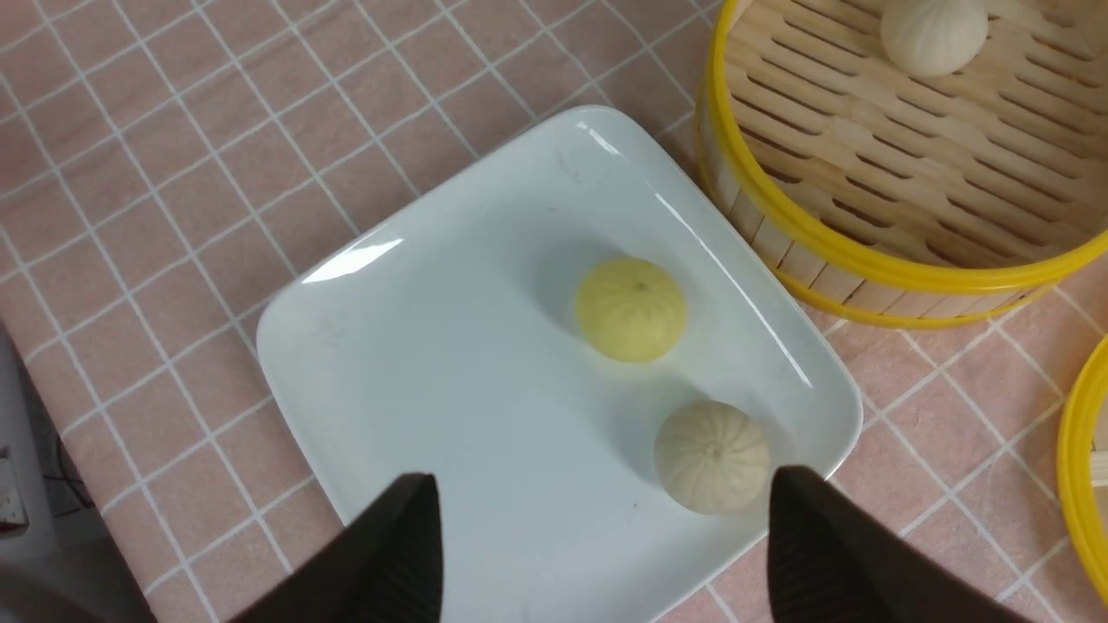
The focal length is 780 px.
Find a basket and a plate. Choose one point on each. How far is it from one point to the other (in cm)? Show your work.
Basket: pixel (910, 189), depth ≈ 41.2 cm
Plate: pixel (436, 375), depth ≈ 41.7 cm
Difference across the image ≈ 26.7 cm
Depth difference = 41.7 - 41.2 = 0.5 cm
Straight-line distance = √(difference across the image² + depth difference²) = √(26.7² + 0.5²) = 26.7 cm
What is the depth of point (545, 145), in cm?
44.6
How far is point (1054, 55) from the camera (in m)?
0.432
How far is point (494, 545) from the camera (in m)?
0.388
